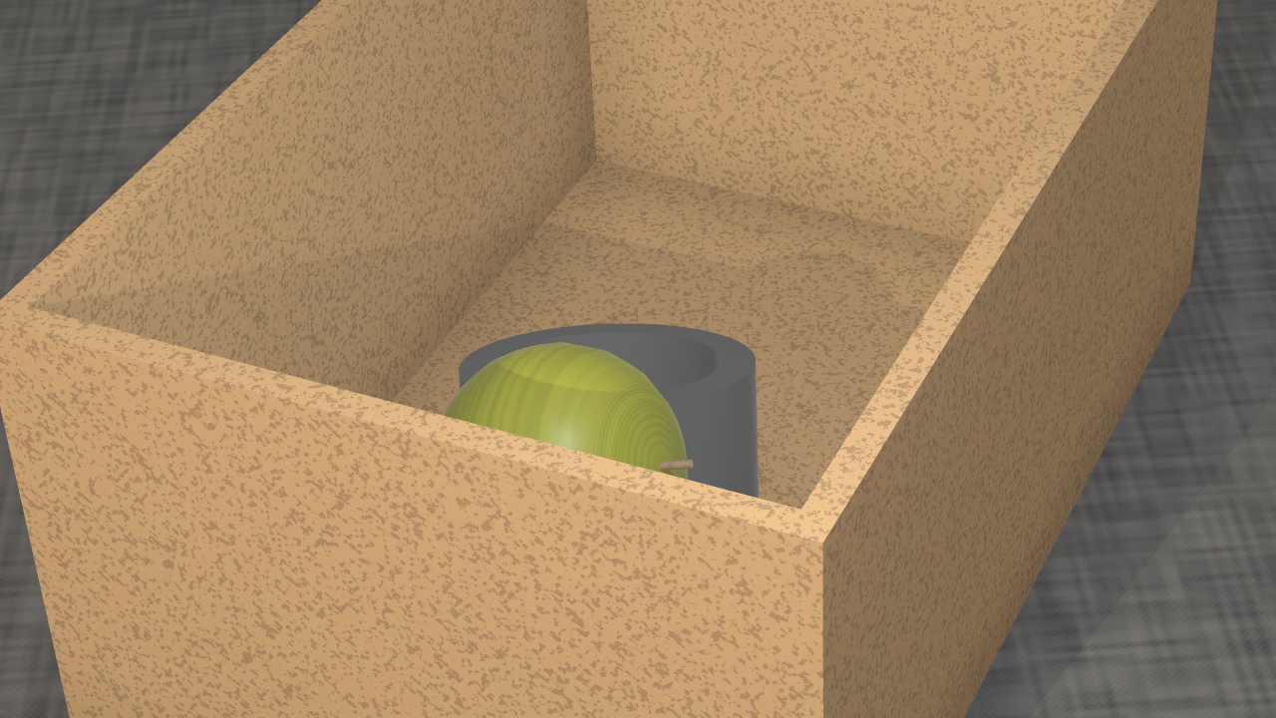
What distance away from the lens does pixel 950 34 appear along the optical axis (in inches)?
41.66

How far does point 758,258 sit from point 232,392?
0.368 metres

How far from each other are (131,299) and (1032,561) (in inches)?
12.24

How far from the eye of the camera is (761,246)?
1.113m

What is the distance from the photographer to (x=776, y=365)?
1.051 meters

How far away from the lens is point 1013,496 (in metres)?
0.895

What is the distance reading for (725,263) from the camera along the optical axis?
1.105 m

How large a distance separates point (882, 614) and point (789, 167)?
1.230 feet

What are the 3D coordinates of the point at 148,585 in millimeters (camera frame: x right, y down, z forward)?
(-147, 68, 845)

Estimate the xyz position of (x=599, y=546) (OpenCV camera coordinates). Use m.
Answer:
(-0.010, 0.050, 0.750)

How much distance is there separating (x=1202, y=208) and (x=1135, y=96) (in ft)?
0.694

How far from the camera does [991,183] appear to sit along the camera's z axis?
1.089 m

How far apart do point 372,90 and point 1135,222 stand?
0.268 m

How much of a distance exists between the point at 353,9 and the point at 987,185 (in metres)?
0.277

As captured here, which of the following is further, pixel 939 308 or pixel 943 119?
pixel 943 119

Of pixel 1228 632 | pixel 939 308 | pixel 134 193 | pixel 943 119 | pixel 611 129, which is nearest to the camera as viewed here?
pixel 939 308

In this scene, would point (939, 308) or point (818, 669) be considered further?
point (939, 308)

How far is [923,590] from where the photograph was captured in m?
0.818

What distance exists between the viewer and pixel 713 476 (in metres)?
0.911

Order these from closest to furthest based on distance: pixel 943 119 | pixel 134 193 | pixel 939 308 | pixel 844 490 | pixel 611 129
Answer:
1. pixel 844 490
2. pixel 939 308
3. pixel 134 193
4. pixel 943 119
5. pixel 611 129

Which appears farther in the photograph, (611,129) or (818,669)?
(611,129)

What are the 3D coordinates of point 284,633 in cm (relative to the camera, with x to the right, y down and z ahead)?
(-10.4, 8.1, 83.0)

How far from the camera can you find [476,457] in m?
0.751
